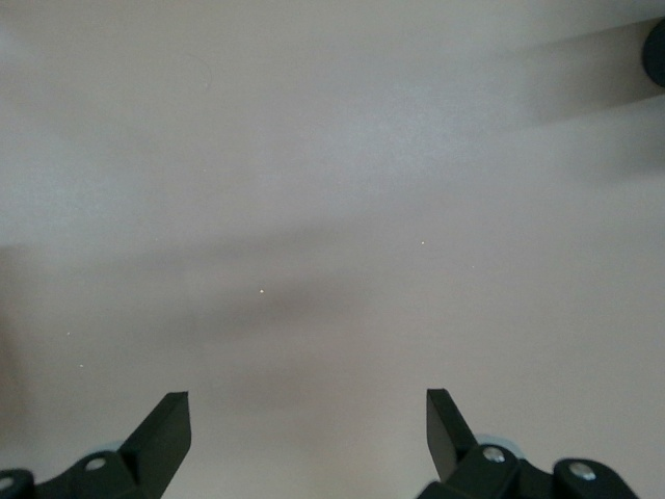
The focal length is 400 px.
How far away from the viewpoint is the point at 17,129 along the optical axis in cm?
56.8

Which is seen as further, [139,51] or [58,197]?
[58,197]

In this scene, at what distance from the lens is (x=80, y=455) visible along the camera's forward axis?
653 mm

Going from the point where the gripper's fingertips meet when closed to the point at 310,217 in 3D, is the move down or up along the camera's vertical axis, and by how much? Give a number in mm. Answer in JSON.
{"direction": "up", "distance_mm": 108}

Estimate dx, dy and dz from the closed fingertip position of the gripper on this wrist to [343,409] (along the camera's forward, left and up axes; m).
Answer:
(0.463, -0.024, -0.187)

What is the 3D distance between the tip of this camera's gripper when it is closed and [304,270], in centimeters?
43.0

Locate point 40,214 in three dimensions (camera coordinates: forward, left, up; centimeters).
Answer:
(58.8, 43.6, 5.4)

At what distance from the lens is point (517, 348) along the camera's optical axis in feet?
1.976

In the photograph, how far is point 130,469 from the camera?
0.363 ft

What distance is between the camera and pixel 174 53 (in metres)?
0.546

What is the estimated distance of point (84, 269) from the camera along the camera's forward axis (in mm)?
600

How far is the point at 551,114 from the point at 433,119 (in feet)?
0.525

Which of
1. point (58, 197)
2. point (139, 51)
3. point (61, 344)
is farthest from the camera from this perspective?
point (61, 344)

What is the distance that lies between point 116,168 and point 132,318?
225mm

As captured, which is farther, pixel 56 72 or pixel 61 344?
pixel 61 344

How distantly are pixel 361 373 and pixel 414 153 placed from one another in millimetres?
336

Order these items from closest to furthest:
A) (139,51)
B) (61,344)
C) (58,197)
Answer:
(139,51), (58,197), (61,344)

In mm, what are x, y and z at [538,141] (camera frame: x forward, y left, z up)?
(552, -281, 151)

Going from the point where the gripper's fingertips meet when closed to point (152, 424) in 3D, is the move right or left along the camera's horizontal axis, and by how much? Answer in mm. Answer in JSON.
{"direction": "left", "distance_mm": 46}

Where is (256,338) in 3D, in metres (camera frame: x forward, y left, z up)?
(0.611, 0.120, -0.133)

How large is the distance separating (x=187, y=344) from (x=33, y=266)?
0.259 m

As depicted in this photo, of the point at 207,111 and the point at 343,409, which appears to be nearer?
the point at 207,111

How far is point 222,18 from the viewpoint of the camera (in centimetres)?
53.6

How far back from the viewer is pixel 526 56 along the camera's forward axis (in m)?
0.534

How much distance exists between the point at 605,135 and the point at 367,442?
1.868 feet

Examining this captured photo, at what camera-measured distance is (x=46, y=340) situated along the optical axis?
62.1 cm

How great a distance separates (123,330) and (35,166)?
26.9 cm
